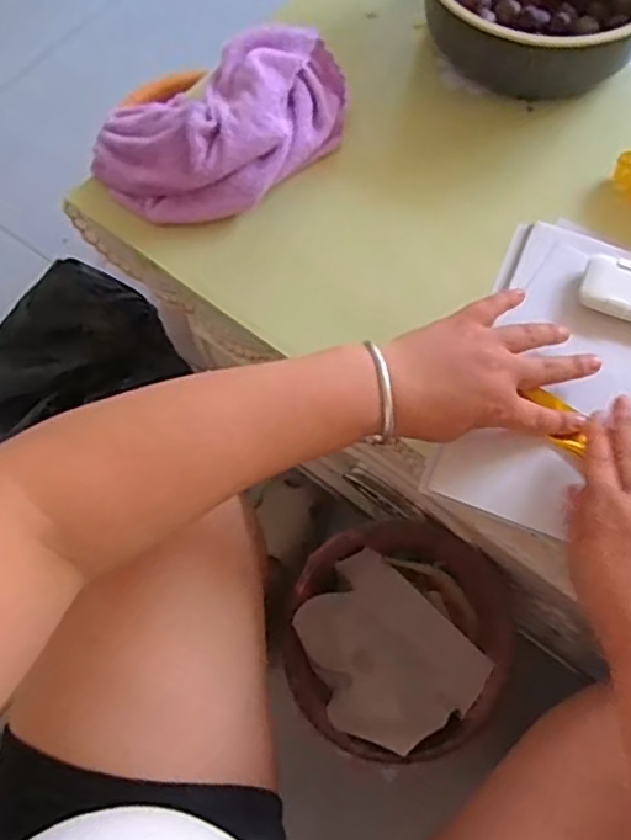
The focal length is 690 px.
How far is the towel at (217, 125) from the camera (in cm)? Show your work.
Endpoints: (113, 197), (338, 65)
Physical size ≈ 20.8 cm
Size in the image = √((338 - 113)² + (197 - 65)²) = 261 px
Distance from the camera = focal length × physical size / size in the image = 690 × 20.8 / 261 = 55.0 cm
